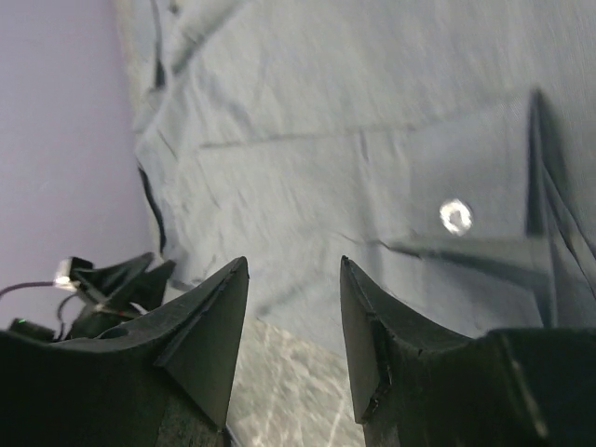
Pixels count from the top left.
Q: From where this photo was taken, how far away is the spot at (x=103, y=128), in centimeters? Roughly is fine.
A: About 72 centimetres
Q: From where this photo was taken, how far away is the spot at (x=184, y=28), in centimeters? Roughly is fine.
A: About 40 centimetres
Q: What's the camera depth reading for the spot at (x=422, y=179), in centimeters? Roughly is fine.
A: About 17 centimetres
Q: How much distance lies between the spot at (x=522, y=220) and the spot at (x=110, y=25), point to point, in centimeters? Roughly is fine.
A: About 83 centimetres
